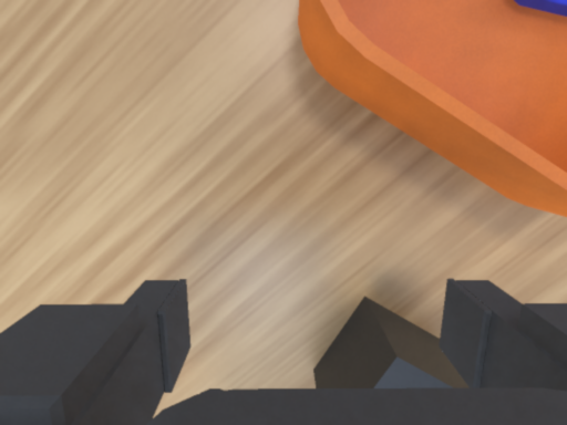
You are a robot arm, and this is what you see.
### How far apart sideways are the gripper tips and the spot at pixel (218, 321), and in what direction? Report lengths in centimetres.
That's 3.9 centimetres left.

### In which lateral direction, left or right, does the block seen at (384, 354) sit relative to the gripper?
I'd say right.

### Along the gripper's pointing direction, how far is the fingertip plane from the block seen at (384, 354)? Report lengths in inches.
0.8 inches in the pointing direction.

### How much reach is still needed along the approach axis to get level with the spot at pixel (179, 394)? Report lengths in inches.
2.4 inches in the pointing direction.

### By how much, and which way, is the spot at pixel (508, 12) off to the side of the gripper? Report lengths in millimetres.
Estimate: 78 millimetres right.

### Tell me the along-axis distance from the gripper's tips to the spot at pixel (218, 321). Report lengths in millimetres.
Roughly 60 millimetres ahead of the tips.

